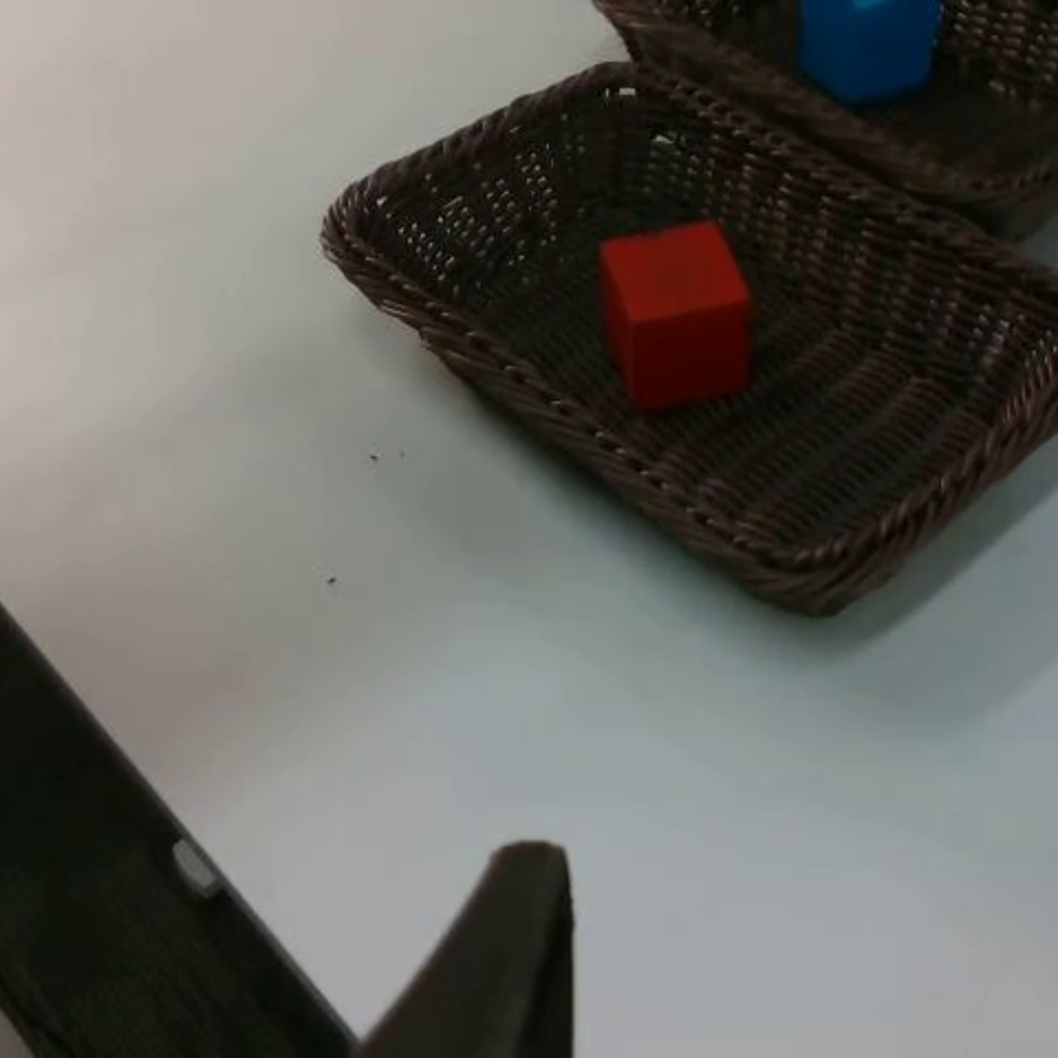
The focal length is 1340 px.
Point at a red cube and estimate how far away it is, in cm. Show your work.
Position in the image: (675, 316)
Opposite edges: (661, 229), (697, 401)
Apparent size = sqrt((697 - 661)**2 + (401 - 229)**2) = 176 px
Real size ~ 7.0 cm
Distance = focal length * real size / apparent size = 1340 * 7.0 / 176 = 53.3 cm
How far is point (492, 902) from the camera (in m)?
0.10
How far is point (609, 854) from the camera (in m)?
0.43
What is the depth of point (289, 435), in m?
0.56
